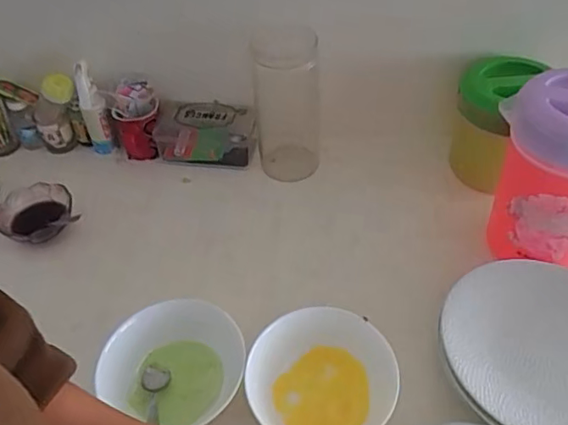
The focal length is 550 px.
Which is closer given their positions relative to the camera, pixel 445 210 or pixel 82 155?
pixel 445 210

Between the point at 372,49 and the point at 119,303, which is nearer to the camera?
the point at 119,303

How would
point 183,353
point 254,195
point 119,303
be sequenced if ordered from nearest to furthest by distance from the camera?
point 183,353 → point 119,303 → point 254,195

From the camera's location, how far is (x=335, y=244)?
2.371 feet

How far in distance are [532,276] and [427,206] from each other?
0.191 metres

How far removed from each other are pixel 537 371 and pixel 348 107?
490 millimetres

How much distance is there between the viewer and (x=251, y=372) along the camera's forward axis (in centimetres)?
56.3

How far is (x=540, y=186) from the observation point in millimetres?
579

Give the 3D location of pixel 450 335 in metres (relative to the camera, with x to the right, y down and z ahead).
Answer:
(0.171, 0.126, 0.571)

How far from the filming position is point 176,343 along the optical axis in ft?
2.029

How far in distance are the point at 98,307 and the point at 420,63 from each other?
568mm

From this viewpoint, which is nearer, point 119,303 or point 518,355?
point 518,355

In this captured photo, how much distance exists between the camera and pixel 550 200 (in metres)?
0.580

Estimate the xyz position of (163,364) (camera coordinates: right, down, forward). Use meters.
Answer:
(-0.131, 0.164, 0.611)

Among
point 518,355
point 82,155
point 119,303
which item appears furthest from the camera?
point 82,155

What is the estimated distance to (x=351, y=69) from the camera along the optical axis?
2.822 feet

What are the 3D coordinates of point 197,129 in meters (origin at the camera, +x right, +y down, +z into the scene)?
(-0.131, -0.126, 0.820)

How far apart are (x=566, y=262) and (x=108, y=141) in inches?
26.24

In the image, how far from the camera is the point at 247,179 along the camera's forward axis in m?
0.829

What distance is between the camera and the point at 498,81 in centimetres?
72.0

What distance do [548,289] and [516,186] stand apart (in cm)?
11.5

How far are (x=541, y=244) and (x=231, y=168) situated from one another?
44.5 cm

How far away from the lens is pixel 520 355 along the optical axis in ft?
1.816
